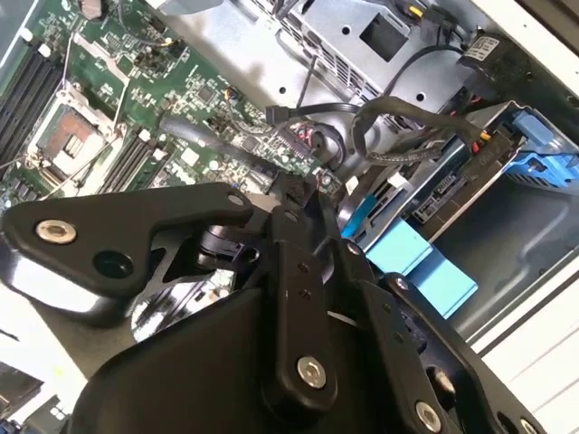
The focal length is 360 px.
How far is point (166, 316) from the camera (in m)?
0.35
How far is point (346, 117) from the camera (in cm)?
30.5
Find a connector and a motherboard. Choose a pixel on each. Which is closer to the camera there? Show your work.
Connector: pixel (278, 115), depth ≈ 28.4 cm
Motherboard: pixel (87, 92), depth ≈ 32.8 cm
Comparison: 28.4 < 32.8
Answer: connector
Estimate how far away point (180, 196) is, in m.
0.10
